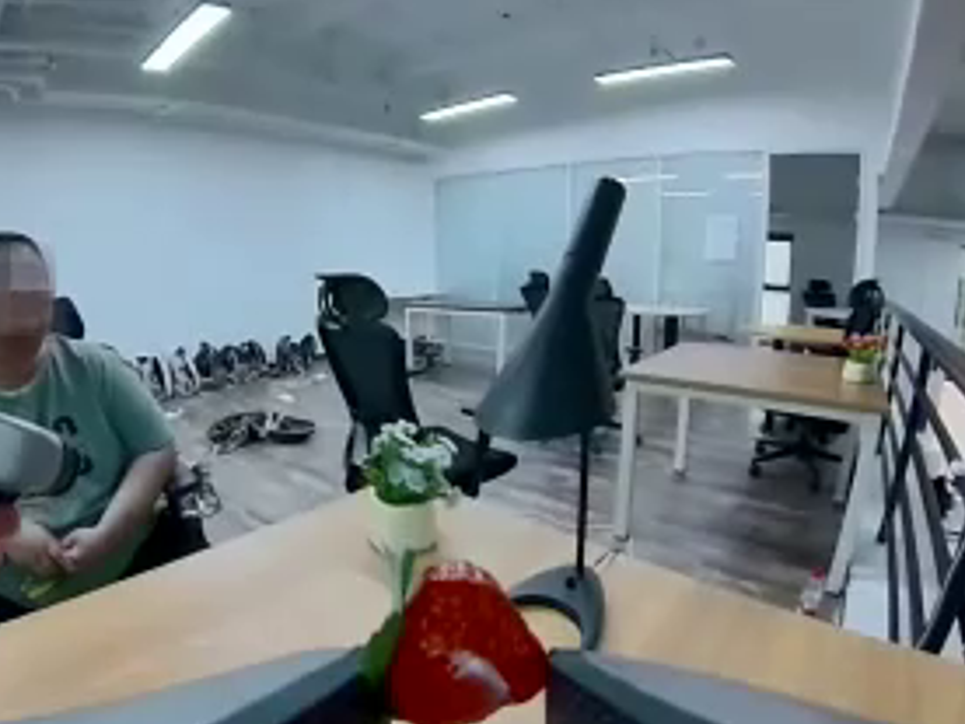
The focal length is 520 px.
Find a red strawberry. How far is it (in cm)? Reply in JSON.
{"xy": [463, 659], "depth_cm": 9.6}
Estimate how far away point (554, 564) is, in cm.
73.7
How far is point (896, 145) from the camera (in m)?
2.867
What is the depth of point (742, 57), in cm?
391.5
